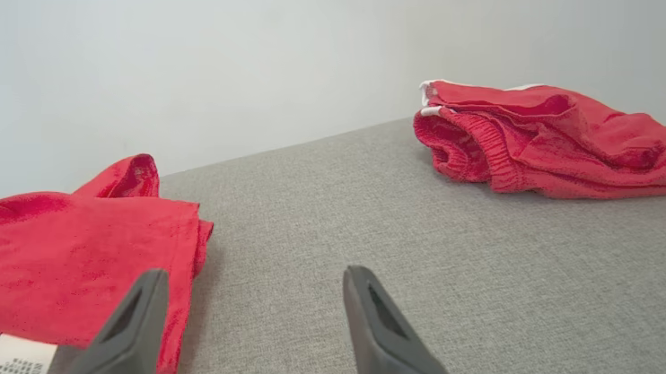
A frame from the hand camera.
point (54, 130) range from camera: 0.59 m
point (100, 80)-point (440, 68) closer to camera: point (100, 80)
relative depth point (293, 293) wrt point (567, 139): -0.05 m
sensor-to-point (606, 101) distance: 0.76 m
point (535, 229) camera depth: 0.28 m
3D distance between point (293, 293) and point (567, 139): 0.19 m
